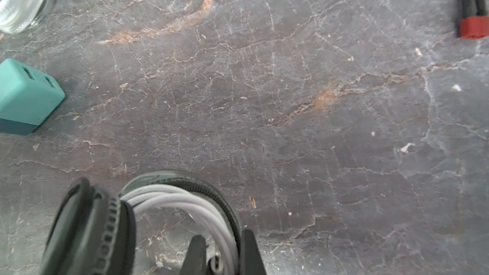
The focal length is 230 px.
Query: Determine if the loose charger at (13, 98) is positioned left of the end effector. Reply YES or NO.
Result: YES
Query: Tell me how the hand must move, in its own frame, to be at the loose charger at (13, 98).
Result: left 142 mm, up 32 mm and forward 84 mm
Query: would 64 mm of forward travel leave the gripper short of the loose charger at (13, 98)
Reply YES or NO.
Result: YES
